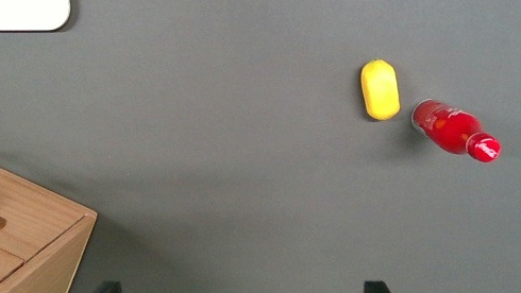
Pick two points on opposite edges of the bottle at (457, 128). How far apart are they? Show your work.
True size ≈ 4.9 cm
Opposite edges: (449, 150), (464, 112)
Size in pixels = √((464 − 449)² + (150 − 112)²) = 41 px
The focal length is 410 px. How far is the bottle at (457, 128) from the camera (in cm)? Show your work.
Distance = focal length × true size ÷ size in pixels = 410 × 4.9 ÷ 41 = 49.0 cm
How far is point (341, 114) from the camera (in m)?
0.594
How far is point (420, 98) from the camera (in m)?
0.583
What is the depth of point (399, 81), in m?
0.578
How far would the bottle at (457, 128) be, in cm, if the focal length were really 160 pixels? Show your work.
Distance = focal length × true size ÷ size in pixels = 160 × 4.9 ÷ 41 = 19.1 cm
